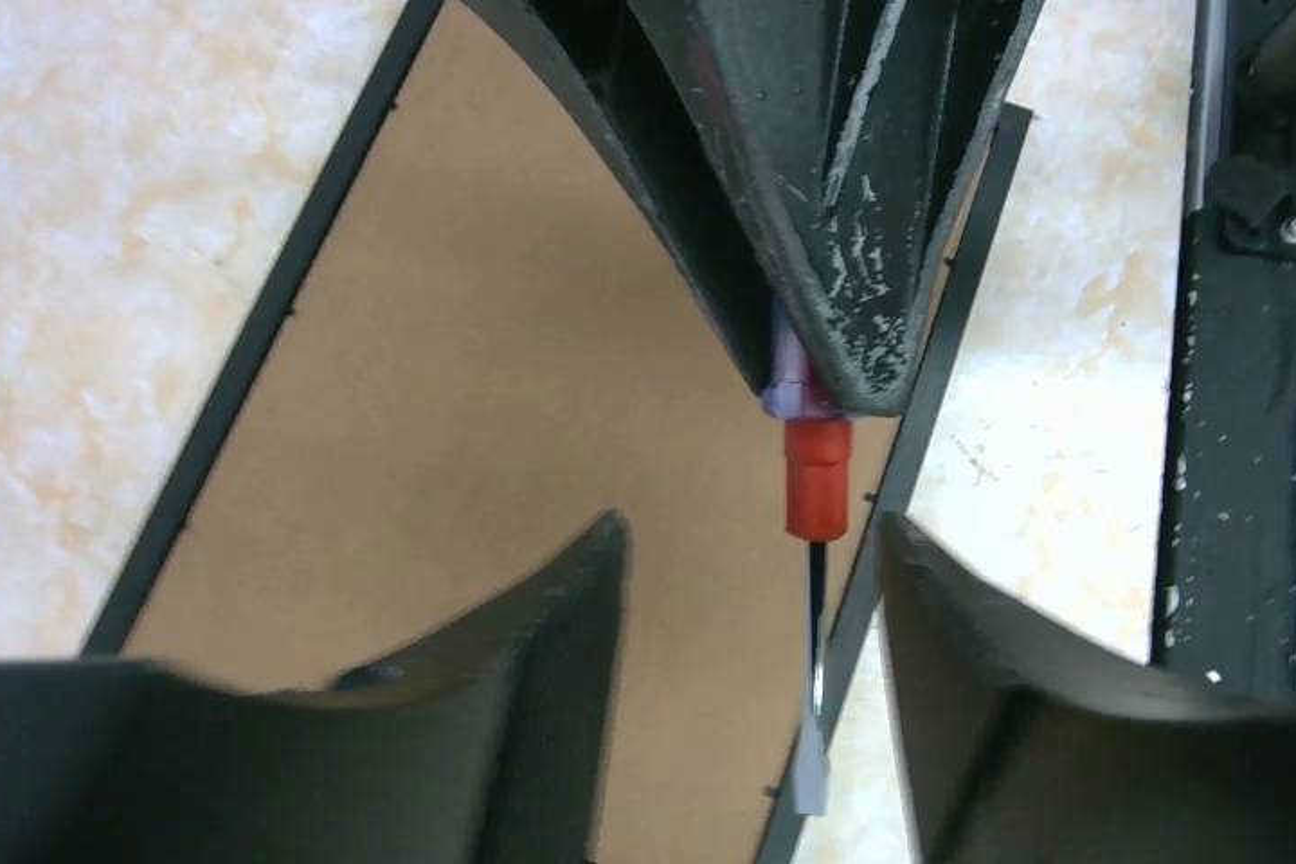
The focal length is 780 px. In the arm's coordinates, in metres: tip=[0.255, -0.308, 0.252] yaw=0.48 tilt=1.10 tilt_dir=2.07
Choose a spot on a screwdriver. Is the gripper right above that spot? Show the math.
Screwdriver: pixel (796, 400)
Where the gripper would land: (770, 580)
Error right in the image ≈ 0.008 m
Error up in the image ≈ 0.020 m
Image right, in the arm's axes = (cos(yaw), sin(yaw)) = (cos(0.48), sin(0.48)) = (0.887, 0.462)
Image up, in the arm's axes = (-sin(yaw), cos(yaw)) = (-0.462, 0.887)
Move = error right * image right + error up * image up = 0.008 * (0.887, 0.462) + 0.020 * (-0.462, 0.887) = (-0.002, 0.021) m
Target = tip + move = (0.255, -0.308) + (-0.002, 0.021) = (0.253, -0.287) m
Length of the move = sqrt((-0.002)^2 + 0.021^2) = 0.021 m
Lined up (within 0.02 m)? 0.021 >= 0.02, so no
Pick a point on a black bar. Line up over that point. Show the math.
Black bar: pixel (373, 103)
Where the gripper would land: (770, 580)
Error right in the image ≈ -0.214 m
Error up in the image ≈ 0.251 m
Image right, in the arm's axes = (cos(yaw), sin(yaw)) = (cos(0.48), sin(0.48)) = (0.887, 0.462)
Image up, in the arm's axes = (-sin(yaw), cos(yaw)) = (-0.462, 0.887)
Move = error right * image right + error up * image up = -0.214 * (0.887, 0.462) + 0.251 * (-0.462, 0.887) = (-0.306, 0.124) m
Target = tip + move = (0.255, -0.308) + (-0.306, 0.124) = (-0.051, -0.184) m
Length of the move = sqrt((-0.306)^2 + 0.124^2) = 0.330 m
Lined up before the move (within 0.02 m)? 0.330 >= 0.02, so no
